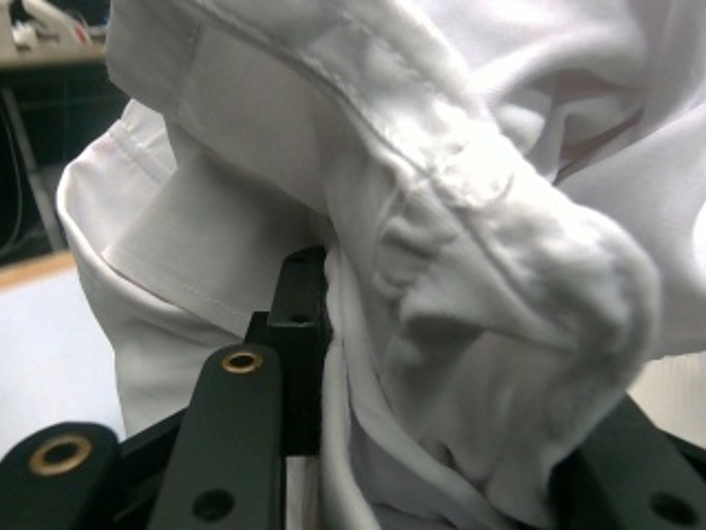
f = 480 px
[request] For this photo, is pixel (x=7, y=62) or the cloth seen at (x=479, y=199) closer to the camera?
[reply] cloth seen at (x=479, y=199)
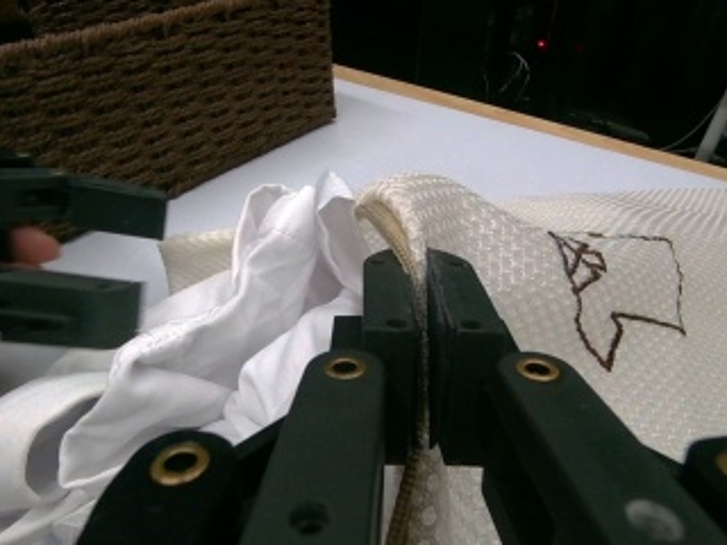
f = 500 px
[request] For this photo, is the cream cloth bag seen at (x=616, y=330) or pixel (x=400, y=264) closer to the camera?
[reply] pixel (x=400, y=264)
